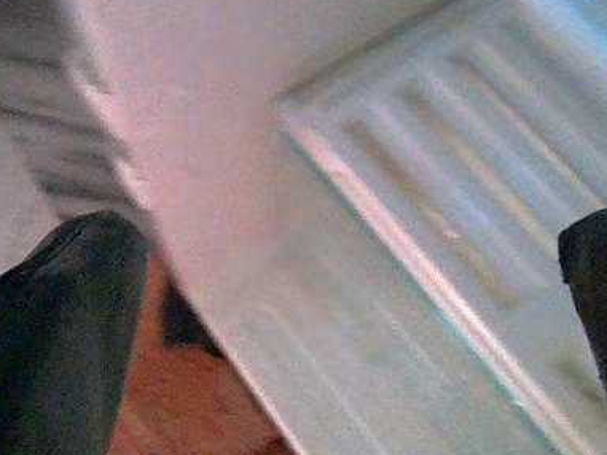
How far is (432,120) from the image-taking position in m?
0.307

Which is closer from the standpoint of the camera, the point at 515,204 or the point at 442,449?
the point at 515,204

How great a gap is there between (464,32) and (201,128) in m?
0.144

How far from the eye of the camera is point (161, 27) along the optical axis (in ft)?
0.792

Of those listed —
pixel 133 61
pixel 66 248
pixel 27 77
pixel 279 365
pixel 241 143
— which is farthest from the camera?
pixel 27 77

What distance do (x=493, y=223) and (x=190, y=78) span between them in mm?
146

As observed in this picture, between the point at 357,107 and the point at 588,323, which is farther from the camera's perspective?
the point at 357,107

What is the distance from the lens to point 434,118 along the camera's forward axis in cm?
30.7

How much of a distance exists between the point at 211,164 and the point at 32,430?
0.284m

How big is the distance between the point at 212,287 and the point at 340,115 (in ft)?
0.676

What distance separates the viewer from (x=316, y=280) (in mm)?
474

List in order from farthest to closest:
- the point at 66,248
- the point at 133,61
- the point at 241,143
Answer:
the point at 241,143, the point at 133,61, the point at 66,248

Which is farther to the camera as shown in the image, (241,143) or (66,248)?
(241,143)

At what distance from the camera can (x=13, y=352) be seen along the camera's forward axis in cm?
6.6

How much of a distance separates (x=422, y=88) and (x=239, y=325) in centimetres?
25.0

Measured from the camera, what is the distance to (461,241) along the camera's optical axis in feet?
0.919

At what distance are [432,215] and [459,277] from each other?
3.1 centimetres

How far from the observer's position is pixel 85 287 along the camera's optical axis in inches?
3.04

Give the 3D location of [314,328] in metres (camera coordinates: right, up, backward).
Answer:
(0.008, -0.073, -0.474)

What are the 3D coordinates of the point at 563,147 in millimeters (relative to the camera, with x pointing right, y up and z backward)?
(122, 38, -301)

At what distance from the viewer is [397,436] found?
44.9cm

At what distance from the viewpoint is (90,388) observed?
0.263 feet

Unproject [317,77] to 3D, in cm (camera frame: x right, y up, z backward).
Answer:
(0.7, 7.6, -32.5)
